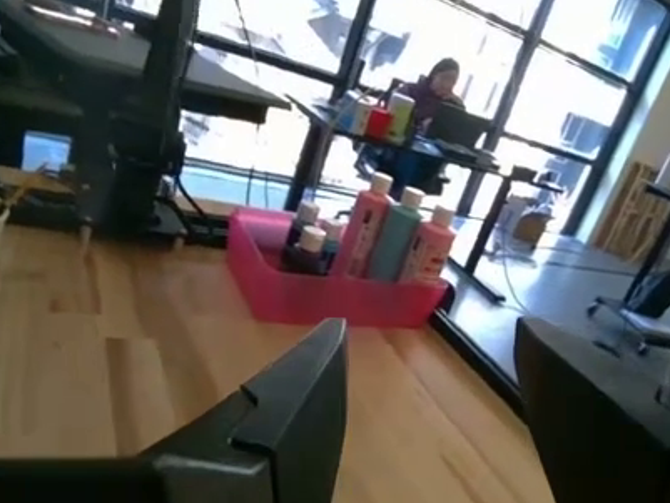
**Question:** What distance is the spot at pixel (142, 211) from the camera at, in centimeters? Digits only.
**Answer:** 70.3

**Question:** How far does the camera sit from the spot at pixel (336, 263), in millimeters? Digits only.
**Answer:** 747

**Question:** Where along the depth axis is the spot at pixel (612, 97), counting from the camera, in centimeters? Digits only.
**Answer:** 457.1

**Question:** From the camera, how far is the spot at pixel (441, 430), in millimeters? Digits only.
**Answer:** 524

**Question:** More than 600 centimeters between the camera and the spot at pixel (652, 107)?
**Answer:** No.

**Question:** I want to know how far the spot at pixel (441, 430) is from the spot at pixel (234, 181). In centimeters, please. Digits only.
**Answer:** 323.8

